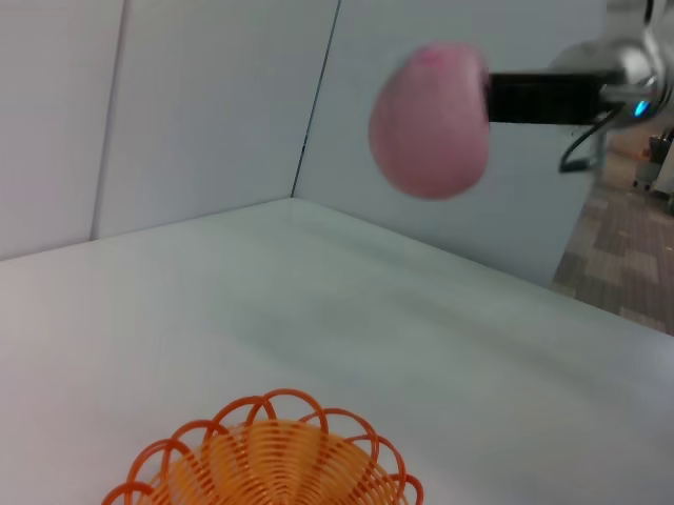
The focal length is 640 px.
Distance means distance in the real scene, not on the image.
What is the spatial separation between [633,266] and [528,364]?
2.38m

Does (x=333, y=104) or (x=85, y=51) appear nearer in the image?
(x=85, y=51)

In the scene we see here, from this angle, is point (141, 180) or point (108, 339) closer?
point (108, 339)

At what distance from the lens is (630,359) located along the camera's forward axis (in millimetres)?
664

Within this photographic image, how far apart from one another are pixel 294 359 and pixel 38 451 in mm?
199

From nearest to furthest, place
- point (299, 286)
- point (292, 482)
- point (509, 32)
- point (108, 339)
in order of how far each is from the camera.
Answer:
point (292, 482) < point (108, 339) < point (299, 286) < point (509, 32)

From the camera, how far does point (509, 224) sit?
0.84m

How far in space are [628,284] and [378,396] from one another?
2.25 m

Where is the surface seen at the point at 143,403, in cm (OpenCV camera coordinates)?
(-11.2, 8.9, 38.9)

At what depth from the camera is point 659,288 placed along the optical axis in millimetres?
2475

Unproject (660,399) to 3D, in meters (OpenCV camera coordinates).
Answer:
(0.300, 0.131, 0.588)

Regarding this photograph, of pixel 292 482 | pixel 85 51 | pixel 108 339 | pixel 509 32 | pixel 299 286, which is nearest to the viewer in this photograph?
pixel 292 482

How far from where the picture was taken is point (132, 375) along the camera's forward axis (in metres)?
0.41

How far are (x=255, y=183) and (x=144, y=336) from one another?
0.39 meters

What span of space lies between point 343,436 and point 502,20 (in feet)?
1.92

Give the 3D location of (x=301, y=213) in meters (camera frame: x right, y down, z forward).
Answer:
(-0.038, -0.058, 0.870)

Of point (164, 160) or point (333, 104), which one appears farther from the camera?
point (333, 104)

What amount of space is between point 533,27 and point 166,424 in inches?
25.19

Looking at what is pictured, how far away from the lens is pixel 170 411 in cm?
38.8

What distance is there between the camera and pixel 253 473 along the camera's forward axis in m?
0.33

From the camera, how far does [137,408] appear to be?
1.257ft

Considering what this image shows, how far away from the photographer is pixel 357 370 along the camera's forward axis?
1.617ft

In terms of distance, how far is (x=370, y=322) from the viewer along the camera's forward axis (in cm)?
58.4
